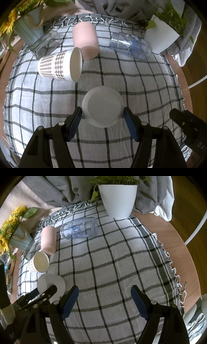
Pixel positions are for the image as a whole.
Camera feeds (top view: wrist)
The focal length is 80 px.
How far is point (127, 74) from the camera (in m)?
0.203
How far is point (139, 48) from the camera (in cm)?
17.8
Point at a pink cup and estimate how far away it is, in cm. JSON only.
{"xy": [85, 41], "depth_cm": 15.5}
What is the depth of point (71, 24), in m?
0.266
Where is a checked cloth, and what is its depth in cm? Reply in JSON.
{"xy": [142, 80], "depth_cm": 20.5}
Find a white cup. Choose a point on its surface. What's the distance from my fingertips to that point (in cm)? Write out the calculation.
Where the fingertips would meet: pixel (102, 108), depth ≈ 13.1 cm
White cup: pixel (102, 106), depth ≈ 9.9 cm
Ahead = object depth - fingertip depth = 9.9 - 13.1 = -3.2 cm
Right of the fingertips ≈ 0.0 cm
Down from the fingertips ≈ -1.1 cm
Total distance = √(ahead² + right² + down²) = √((-3.2)² + 0.0² + (-1.1)²) = 3.4 cm
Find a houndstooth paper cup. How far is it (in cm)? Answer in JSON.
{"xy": [60, 65], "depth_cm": 11.9}
